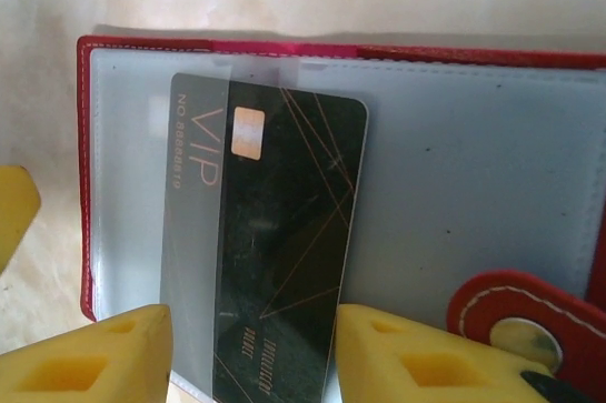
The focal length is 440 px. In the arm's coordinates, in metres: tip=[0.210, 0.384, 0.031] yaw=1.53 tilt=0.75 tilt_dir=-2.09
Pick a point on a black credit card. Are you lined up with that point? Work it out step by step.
Black credit card: pixel (274, 223)
Spot straight below the gripper: (290, 303)
Offset right in the image ≈ -0.004 m
Offset up in the image ≈ 0.019 m
Image right, in the arm's axes = (cos(yaw), sin(yaw)) = (cos(1.53), sin(1.53)) = (0.041, 0.999)
Image up, in the arm's axes = (-sin(yaw), cos(yaw)) = (-0.999, 0.041)
Move = offset right × image right + offset up × image up = -0.004 × (0.041, 0.999) + 0.019 × (-0.999, 0.041) = (-0.019, -0.003) m
Target = tip + move = (0.210, 0.384) + (-0.019, -0.003) = (0.191, 0.381) m
Distance to move = √((-0.019)² + (-0.003)²) = 0.019 m
Lined up (within 0.02 m)? 0.019 < 0.02, so yes
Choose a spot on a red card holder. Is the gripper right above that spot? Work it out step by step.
Red card holder: pixel (86, 179)
Spot straight below the gripper: (290, 303)
Offset right in the image ≈ -0.090 m
Offset up in the image ≈ 0.020 m
Image right, in the arm's axes = (cos(yaw), sin(yaw)) = (cos(1.53), sin(1.53)) = (0.041, 0.999)
Image up, in the arm's axes = (-sin(yaw), cos(yaw)) = (-0.999, 0.041)
Move = offset right × image right + offset up × image up = -0.090 × (0.041, 0.999) + 0.020 × (-0.999, 0.041) = (-0.024, -0.089) m
Target = tip + move = (0.210, 0.384) + (-0.024, -0.089) = (0.186, 0.295) m
Distance to move = √((-0.024)² + (-0.089)²) = 0.092 m
Lined up (within 0.02 m)? 0.092 ≥ 0.02, so no
